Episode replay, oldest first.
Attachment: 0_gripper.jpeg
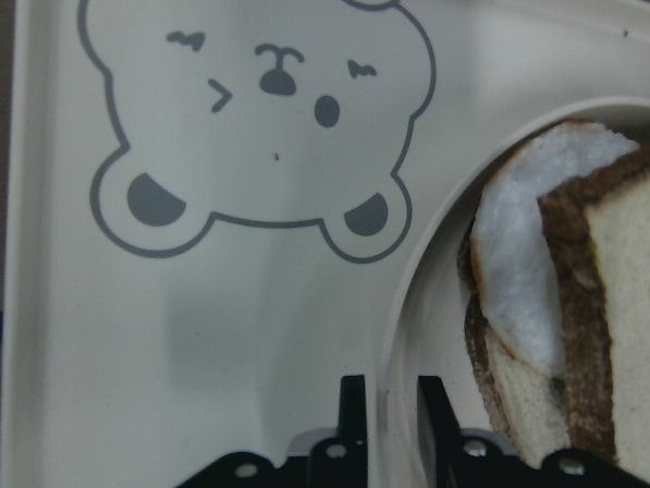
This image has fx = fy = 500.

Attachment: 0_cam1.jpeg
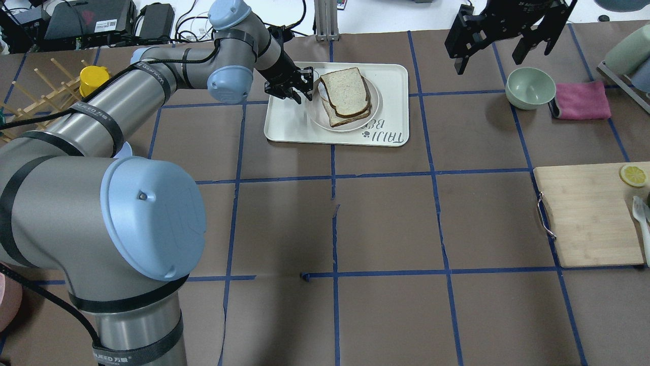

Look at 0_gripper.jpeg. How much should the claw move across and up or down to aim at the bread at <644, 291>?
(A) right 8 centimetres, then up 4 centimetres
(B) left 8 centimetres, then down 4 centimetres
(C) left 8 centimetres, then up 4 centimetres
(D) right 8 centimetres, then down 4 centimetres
A
